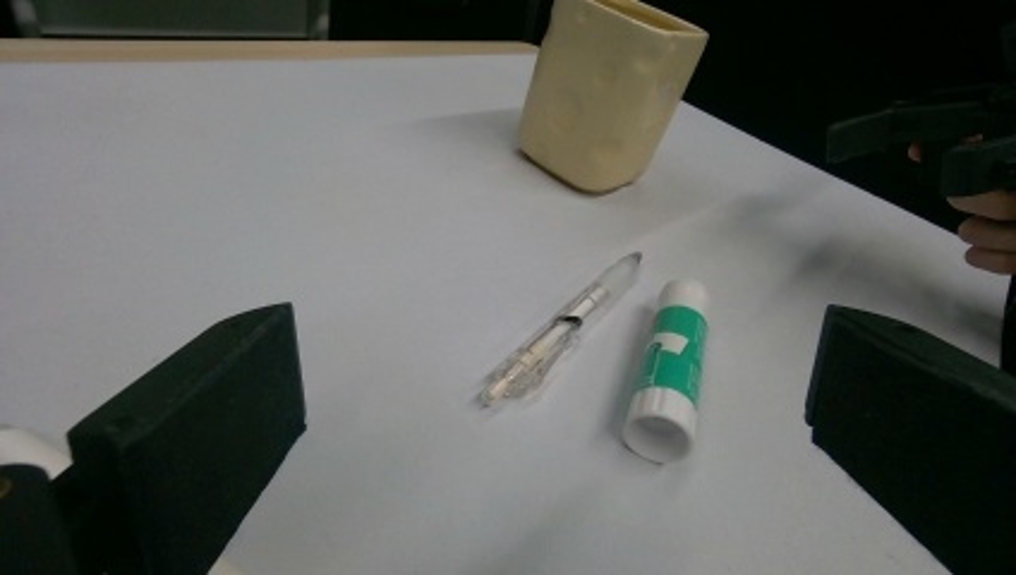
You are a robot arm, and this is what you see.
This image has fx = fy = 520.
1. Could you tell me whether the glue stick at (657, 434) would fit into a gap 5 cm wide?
yep
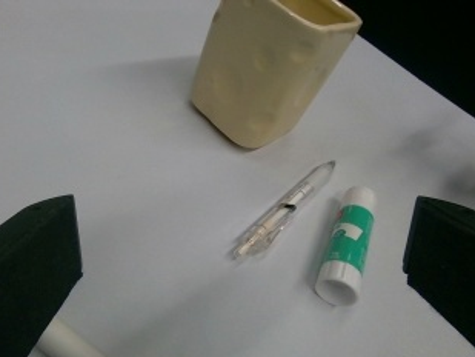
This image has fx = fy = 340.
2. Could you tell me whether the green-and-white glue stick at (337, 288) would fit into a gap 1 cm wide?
nope
